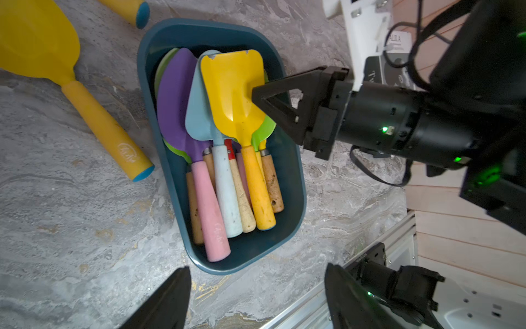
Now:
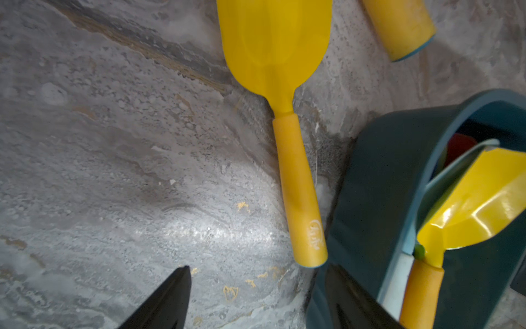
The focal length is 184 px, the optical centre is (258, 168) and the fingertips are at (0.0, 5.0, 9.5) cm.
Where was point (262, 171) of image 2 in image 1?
[81, 132]
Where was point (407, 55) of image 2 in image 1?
[136, 20]
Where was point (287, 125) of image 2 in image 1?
[71, 89]
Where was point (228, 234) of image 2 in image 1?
[75, 188]
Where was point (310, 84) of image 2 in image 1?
[90, 61]
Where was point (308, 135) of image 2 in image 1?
[110, 96]
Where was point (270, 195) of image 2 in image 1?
[100, 148]
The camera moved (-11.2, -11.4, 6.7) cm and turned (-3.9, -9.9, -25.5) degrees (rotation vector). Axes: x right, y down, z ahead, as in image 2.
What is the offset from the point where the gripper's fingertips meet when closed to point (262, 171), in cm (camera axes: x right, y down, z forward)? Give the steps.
In image 1: (81, 132)
Lens distortion: small
Corrected for the turn = (81, 132) rotated by (3.9, 9.9, 25.5) degrees = (160, 65)
Shift in y = 65 − 171 = -106 px
Pixels from centre = 65 − 168 = -103 px
Depth = (focal length × move down − pixels from centre × move ahead) / shift = (184 × (-11.4) − (-103) × 6.7) / (-106) = (-2097.6 − (-690.1)) / (-106) = -1407.5 / (-106) = 13.3 cm
Right of the camera = (x − centre x) × depth / focal length = (262 − 258) × 13.3 / 184 = 0.3 cm
Down from the camera = (y − centre y) × depth / focal length = (171 − 168) × 13.3 / 184 = 0.2 cm
Offset = (right, down, depth) − fingertips = (0.3, 0.2, 13.3) − (0.0, 5.0, 9.5) = (0.3, -4.8, 3.8) cm
Is that point where the fingertips would close? no
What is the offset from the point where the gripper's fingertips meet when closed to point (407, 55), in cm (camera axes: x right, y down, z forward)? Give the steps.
In image 1: (136, 20)
Lens distortion: small
Corrected for the turn = (136, 20) rotated by (3.9, 9.9, 25.5) degrees = (245, -23)
Shift in x = 245 − 407 = -162 px
Pixels from centre = 245 − 258 = -13 px
Depth = (focal length × move right − pixels from centre × move ahead) / shift = (184 × (-11.2) − (-13) × 6.7) / (-162) = (-2060.8 − (-87.1)) / (-162) = -1973.7 / (-162) = 12.2 cm
Right of the camera ≈ 9.9 cm
Down from the camera ≈ -7.0 cm
Offset = (right, down, depth) − fingertips = (9.9, -7.0, 12.2) − (0.0, 5.0, 9.5) = (9.9, -12.0, 2.7) cm
Is that point where the fingertips would close? no
